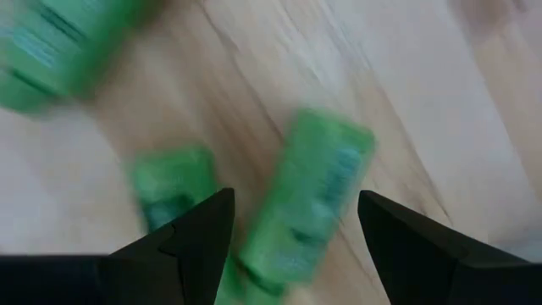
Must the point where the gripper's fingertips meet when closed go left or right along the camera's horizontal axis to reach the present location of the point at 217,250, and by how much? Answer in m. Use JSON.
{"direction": "left", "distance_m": 0.027}

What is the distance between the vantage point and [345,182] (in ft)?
0.401

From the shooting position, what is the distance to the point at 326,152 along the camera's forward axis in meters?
0.118

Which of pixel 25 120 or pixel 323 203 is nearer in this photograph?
pixel 323 203

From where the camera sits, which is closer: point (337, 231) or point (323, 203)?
point (323, 203)

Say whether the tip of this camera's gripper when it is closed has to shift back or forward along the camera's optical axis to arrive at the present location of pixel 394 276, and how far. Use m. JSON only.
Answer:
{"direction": "back", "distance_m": 0.027}

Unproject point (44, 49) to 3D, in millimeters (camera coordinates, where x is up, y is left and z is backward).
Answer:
(43, 94, -113)

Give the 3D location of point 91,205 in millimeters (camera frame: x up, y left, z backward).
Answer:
(-28, 100, -151)

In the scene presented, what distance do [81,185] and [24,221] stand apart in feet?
0.136

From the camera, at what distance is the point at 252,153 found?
14.5 centimetres

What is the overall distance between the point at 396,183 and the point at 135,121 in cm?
14.1

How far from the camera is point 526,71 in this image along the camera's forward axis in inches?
5.32

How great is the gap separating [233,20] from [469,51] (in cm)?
11.7

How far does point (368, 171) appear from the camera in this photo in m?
0.145

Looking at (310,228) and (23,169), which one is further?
(23,169)

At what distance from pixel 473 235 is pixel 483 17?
112 mm

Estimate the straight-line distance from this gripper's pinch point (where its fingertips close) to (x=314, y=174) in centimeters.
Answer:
1.6

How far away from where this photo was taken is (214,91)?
140 millimetres

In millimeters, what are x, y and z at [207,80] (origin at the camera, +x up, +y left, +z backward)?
(37, 33, -139)

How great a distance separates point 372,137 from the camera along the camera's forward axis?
0.142 m

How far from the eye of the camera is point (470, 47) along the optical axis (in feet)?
0.439

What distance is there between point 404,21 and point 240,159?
105 millimetres

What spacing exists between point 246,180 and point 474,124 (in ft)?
0.397

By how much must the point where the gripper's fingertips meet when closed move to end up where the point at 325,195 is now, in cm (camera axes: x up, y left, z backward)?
(0.1, -1.3, -1.2)

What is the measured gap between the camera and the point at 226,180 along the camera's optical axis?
0.483ft
